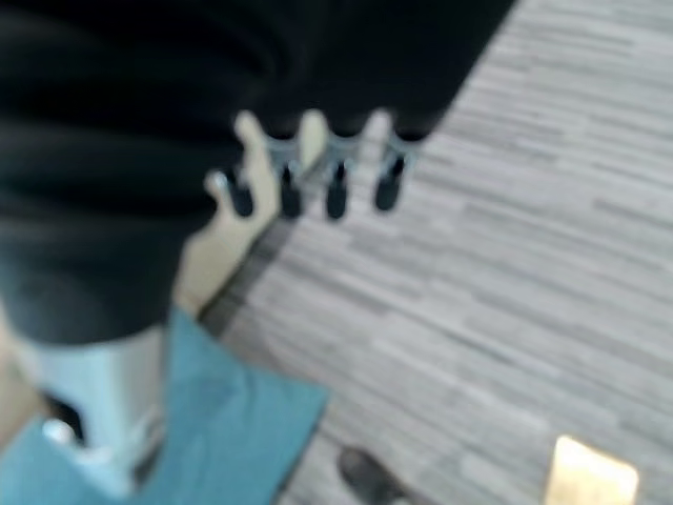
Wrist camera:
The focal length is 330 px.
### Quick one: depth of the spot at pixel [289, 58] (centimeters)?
The camera is 6.5 centimeters from the spot at pixel [289, 58].

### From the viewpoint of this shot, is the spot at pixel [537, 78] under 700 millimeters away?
No

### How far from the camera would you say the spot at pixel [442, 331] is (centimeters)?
Close to 65.0 centimeters.

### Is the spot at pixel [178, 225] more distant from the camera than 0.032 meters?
Yes

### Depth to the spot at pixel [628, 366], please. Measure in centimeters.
Approximately 57.8 centimeters.

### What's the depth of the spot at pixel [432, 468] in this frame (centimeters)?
54.9 centimeters or so.

